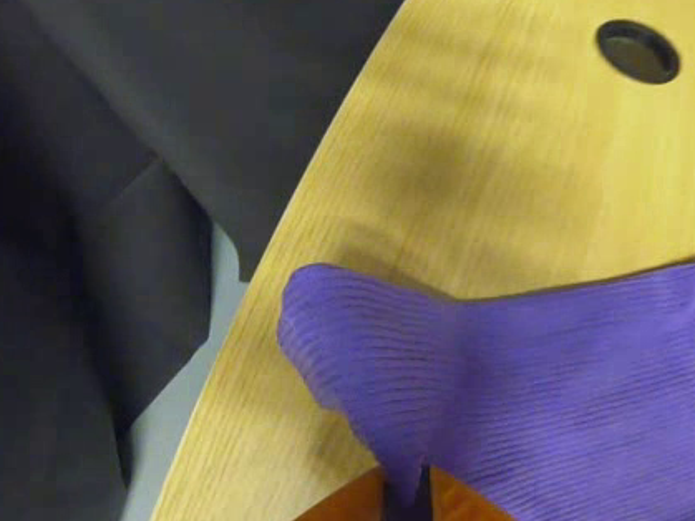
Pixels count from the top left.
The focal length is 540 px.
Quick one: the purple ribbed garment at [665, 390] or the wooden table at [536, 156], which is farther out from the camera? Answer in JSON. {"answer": "wooden table"}
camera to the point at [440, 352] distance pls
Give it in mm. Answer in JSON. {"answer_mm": 199}
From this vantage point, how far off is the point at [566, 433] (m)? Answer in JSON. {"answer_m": 0.20}
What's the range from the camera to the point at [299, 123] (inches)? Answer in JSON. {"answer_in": 23}
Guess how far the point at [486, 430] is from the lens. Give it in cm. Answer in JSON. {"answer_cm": 20}
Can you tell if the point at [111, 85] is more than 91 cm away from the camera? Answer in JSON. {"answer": false}
